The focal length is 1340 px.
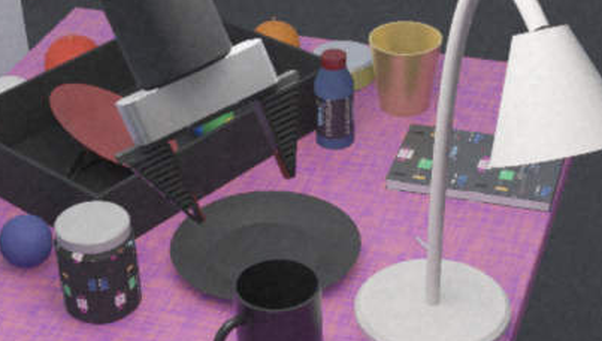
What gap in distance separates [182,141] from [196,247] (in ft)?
0.76

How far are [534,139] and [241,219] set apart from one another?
0.56m

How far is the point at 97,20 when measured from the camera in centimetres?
190.4

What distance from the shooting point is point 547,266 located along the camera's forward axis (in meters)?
2.41

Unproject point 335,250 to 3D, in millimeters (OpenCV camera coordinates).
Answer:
(36, 84, 1403)

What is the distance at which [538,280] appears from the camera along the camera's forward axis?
7.791 ft

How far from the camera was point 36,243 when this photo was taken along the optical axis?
1380 millimetres

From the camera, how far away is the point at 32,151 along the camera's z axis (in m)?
1.60

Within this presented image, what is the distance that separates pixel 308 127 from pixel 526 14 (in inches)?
25.60

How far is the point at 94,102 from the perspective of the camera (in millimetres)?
1604

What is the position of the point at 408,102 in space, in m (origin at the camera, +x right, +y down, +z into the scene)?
(0.131, -0.083, 1.636)

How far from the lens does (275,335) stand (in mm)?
1188

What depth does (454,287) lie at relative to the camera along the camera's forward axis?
4.367ft

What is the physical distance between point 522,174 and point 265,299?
39.6 cm
